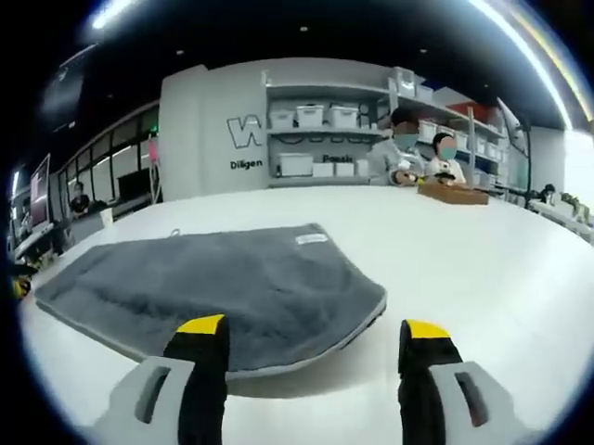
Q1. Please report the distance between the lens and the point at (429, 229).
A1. 1.3 ft

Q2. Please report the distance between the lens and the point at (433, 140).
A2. 4.5 ft

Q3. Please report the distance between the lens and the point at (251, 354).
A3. 0.4 ft

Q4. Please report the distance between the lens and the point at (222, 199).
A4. 2.9 ft

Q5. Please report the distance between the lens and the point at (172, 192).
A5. 7.7 ft

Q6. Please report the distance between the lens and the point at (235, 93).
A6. 7.0 ft

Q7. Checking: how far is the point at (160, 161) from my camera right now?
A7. 7.1 ft

